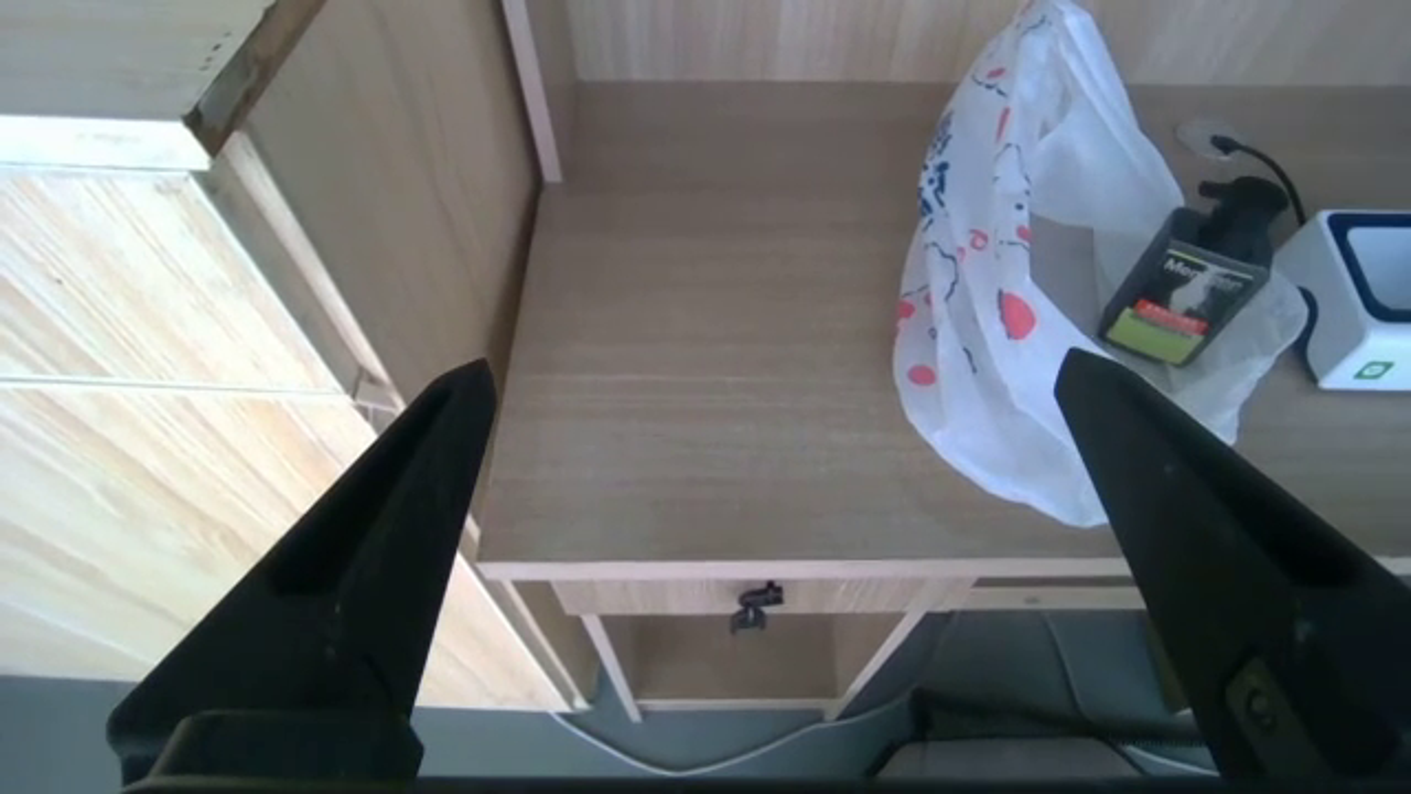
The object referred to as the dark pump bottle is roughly 5.1 inches long.
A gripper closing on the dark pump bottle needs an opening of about 2.5 inches.
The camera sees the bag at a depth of 21.8 inches.
